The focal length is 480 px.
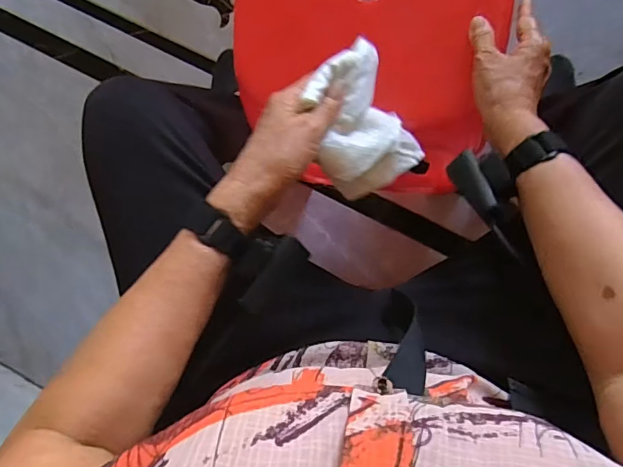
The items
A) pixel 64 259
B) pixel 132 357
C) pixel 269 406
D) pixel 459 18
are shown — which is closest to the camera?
pixel 269 406

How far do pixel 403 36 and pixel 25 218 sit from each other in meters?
1.007

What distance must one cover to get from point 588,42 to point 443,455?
2.999 feet

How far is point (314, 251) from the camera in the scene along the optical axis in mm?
1005

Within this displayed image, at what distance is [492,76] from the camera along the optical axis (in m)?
0.435

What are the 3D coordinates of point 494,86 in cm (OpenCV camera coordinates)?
(16.5, -13.2, 43.1)

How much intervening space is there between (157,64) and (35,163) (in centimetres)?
38.1

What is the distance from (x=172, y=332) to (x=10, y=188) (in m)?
1.013

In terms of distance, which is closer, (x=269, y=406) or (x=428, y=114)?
(x=269, y=406)

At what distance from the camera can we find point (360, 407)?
0.241m

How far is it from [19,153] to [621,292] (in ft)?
4.030

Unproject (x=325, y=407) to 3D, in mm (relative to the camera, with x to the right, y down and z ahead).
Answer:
(7, 94, 257)

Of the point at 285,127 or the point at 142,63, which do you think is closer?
the point at 285,127

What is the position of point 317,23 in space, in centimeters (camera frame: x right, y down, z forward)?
(0.6, -22.8, 52.1)

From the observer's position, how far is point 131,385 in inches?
13.15

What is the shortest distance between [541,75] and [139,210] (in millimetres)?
410

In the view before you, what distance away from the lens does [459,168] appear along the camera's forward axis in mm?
430

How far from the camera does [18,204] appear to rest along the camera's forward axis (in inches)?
44.83

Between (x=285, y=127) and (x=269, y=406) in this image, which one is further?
(x=285, y=127)

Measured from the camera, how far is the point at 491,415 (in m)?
0.238

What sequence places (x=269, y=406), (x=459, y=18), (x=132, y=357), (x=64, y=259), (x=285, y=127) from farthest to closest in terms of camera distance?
(x=64, y=259)
(x=459, y=18)
(x=285, y=127)
(x=132, y=357)
(x=269, y=406)

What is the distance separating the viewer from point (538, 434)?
0.226 meters

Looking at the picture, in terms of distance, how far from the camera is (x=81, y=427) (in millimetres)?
315
